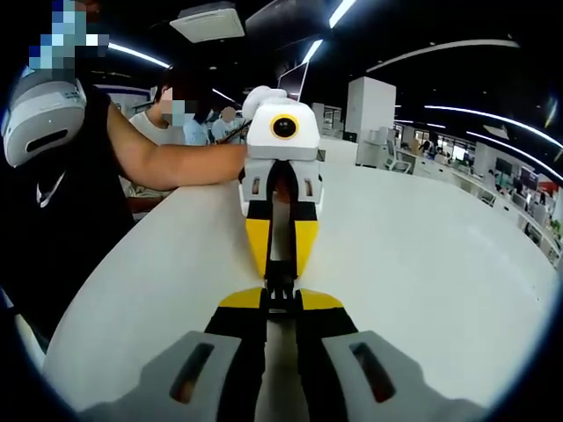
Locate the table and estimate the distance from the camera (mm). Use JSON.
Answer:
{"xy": [422, 281], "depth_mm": 132}

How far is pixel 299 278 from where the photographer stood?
14.7 centimetres

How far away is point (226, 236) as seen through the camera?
196 mm

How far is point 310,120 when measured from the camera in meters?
0.161

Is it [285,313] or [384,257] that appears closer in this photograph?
[285,313]

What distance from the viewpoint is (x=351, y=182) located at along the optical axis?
0.416 m

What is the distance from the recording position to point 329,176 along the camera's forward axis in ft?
1.469

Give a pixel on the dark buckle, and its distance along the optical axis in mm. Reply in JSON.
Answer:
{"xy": [280, 286], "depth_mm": 128}

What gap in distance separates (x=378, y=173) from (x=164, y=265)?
2.034ft

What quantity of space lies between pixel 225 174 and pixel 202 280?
0.741ft

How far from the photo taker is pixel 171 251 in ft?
0.529

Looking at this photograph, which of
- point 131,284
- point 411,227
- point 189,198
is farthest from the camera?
point 189,198

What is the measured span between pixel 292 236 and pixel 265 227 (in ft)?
0.083

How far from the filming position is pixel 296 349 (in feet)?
0.290

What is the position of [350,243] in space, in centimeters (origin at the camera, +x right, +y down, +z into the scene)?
(7.8, 3.8, 19.3)

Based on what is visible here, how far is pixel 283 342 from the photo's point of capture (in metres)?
0.093

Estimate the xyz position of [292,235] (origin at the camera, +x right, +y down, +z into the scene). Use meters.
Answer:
(0.011, 0.022, 0.159)

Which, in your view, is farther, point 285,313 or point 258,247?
point 258,247

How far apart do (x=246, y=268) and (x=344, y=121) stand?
18.967 feet
